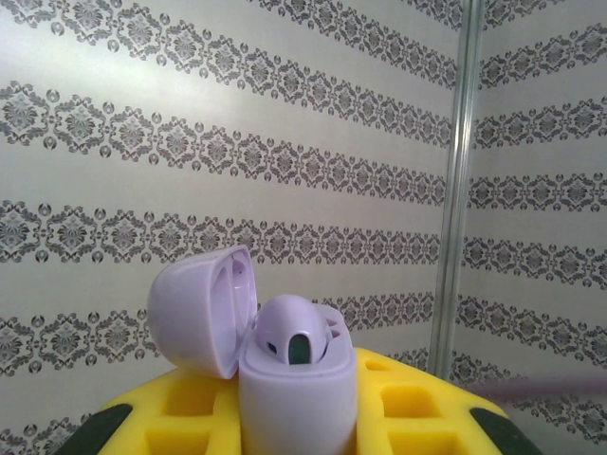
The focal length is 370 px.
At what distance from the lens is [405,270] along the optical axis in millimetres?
815

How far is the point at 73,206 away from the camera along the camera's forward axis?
45.8 cm

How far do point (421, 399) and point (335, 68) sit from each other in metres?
0.687

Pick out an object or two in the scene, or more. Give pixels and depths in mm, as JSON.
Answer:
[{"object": "purple earbud", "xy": [285, 326], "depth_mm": 63}, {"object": "purple charging case", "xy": [299, 399], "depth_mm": 57}]

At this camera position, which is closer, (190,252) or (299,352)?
(299,352)

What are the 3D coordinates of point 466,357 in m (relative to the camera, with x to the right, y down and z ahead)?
(0.383, 0.288, 0.839)

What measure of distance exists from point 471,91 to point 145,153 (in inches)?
28.79

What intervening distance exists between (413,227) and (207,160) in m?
0.485

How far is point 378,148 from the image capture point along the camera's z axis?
2.452 feet

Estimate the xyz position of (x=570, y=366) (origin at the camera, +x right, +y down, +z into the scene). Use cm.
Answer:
(49.9, 24.8, 67.3)

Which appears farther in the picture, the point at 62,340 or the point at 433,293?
the point at 433,293

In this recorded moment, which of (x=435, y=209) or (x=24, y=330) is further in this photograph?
(x=435, y=209)

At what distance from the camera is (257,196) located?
1.972 feet

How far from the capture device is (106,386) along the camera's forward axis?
491mm

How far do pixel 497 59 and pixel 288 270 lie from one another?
66.2 centimetres

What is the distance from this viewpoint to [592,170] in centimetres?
66.0

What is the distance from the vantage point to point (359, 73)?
0.707 m

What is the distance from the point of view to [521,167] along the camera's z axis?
761 millimetres
